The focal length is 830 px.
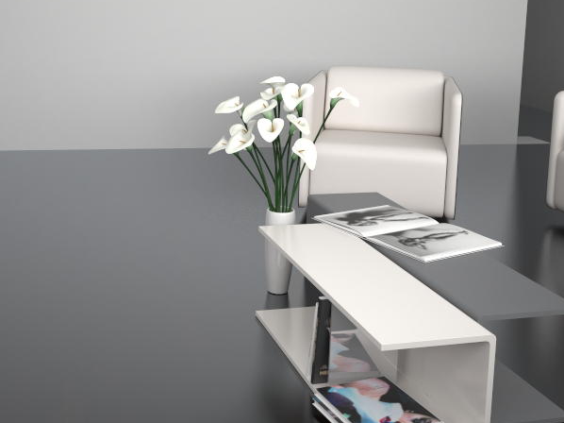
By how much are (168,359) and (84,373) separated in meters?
0.26

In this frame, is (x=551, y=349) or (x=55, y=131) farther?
(x=55, y=131)

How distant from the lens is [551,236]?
13.3 ft

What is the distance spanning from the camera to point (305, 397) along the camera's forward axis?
2.38m

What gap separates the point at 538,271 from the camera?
3535 mm

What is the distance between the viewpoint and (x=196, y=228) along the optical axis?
12.8 feet

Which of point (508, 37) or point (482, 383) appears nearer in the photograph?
point (482, 383)

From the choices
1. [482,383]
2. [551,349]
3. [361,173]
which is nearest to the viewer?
[482,383]

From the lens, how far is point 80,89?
18.0 feet

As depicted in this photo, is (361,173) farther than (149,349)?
Yes

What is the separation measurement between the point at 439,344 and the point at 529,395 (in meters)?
0.57

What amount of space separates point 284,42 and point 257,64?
0.24m

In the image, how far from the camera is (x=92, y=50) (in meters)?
5.44

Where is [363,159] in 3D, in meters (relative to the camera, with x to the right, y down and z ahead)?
(0.39, -0.25, 4.01)

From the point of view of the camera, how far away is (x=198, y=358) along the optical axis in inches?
102

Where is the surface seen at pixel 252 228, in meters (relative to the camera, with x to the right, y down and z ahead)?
(-0.14, 0.08, 3.94)

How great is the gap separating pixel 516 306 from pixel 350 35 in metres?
3.98

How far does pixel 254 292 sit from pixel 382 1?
342 cm

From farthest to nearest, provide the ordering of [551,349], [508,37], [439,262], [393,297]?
[508,37] → [551,349] → [439,262] → [393,297]

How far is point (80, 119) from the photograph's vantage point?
18.2ft

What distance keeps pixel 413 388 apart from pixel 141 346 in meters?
0.83

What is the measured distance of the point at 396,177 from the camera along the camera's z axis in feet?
13.2

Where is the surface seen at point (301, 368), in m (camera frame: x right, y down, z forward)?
(0.05, 0.45, 2.51)
